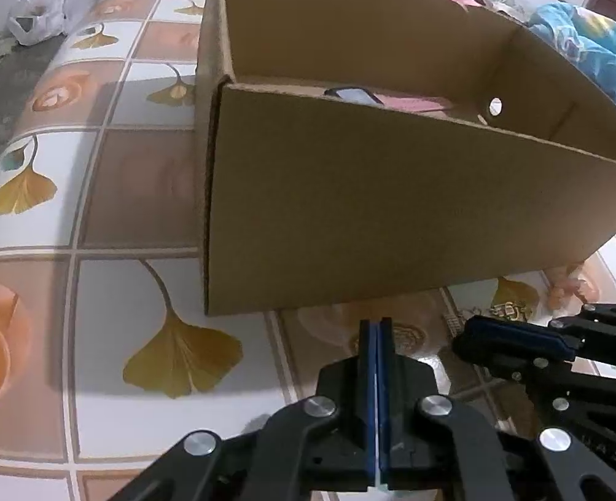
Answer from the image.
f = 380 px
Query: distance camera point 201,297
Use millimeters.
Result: 169
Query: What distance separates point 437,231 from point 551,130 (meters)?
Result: 0.232
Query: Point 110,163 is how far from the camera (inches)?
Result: 7.9
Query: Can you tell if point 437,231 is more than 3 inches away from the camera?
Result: Yes.
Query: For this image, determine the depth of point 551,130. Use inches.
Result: 10.8
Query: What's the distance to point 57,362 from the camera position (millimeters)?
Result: 130
